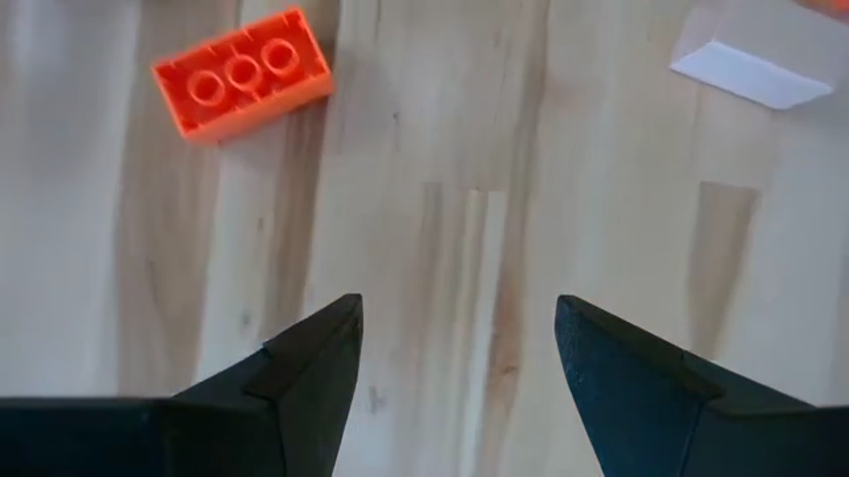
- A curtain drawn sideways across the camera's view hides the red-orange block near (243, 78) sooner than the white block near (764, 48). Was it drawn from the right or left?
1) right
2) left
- 2
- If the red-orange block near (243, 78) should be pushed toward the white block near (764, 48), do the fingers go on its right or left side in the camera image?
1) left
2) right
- 1
